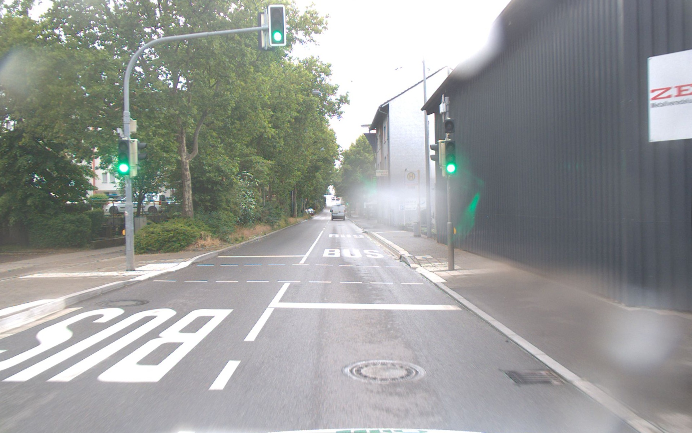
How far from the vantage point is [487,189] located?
17330 mm

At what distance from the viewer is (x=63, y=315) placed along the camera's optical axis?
28.1 ft

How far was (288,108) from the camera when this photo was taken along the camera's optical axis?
38.9 metres

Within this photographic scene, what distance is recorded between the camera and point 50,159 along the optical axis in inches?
1053

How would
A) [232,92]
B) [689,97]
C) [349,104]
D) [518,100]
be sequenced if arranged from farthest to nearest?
[349,104], [232,92], [518,100], [689,97]

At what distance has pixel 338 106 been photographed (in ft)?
159

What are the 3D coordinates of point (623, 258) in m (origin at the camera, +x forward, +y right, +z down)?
(9.25, 4.32, 0.70)

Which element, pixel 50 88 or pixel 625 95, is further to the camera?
pixel 50 88

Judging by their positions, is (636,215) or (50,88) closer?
(636,215)

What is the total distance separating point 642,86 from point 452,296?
4708 mm

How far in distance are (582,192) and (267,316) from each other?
6.07m

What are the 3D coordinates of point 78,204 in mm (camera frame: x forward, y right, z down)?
(27967, -13155, -417)

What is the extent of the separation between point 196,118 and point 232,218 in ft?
15.5

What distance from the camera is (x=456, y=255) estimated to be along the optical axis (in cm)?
1838

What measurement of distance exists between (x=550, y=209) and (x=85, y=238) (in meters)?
22.1

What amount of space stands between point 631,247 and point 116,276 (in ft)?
35.7

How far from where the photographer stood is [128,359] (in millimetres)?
6155

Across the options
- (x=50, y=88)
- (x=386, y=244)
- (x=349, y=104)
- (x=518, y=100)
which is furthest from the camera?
(x=349, y=104)

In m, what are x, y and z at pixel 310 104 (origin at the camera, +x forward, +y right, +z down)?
(44.02, -3.15, -7.85)

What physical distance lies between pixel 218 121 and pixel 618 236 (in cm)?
2507

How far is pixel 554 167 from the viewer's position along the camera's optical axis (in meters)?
12.1

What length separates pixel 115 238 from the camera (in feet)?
108

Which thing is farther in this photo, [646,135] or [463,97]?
[463,97]
